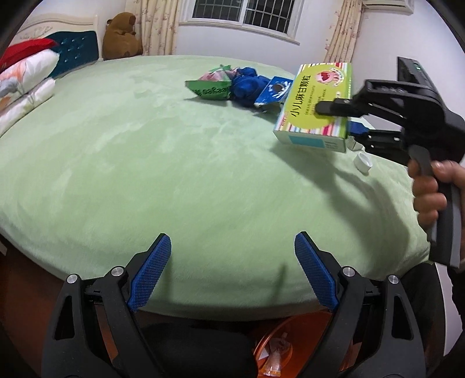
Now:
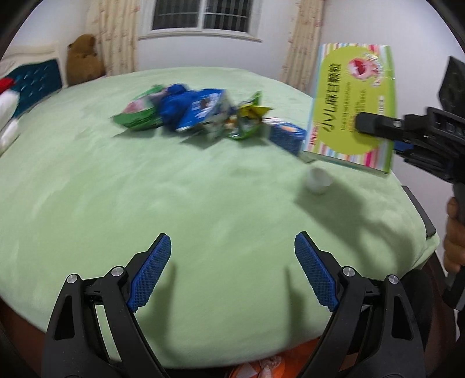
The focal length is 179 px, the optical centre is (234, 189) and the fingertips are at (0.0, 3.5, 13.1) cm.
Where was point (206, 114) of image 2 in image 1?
[281, 96]
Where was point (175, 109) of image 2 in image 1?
[251, 87]
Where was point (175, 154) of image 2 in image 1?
[253, 121]
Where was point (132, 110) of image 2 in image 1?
[210, 79]
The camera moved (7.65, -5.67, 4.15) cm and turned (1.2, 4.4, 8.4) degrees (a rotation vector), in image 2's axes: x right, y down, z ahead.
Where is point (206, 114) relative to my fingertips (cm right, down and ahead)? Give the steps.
Same point in image 1: (281, 96)
Lens distortion: too large to triangulate
Estimated depth ≈ 23.8 cm
Right of the camera ≈ -3.9 cm
Down from the camera ≈ -10.6 cm
From the fingertips = (right, down, depth) − fingertips = (-3.9, -10.6, 23.8) − (0.0, 3.5, 13.1) = (-3.9, -14.1, 10.7) cm
Between the fingers? no
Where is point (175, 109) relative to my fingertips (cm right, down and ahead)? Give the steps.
Same point in image 1: (251, 87)
Lens distortion: too large to triangulate
Estimated depth ≈ 25.8 cm
Right of the camera ≈ -9.5 cm
Down from the camera ≈ -12.9 cm
From the fingertips = (right, down, depth) − fingertips = (-9.5, -12.9, 25.8) − (0.0, 3.5, 13.1) = (-9.5, -16.4, 12.7) cm
Between the fingers? no
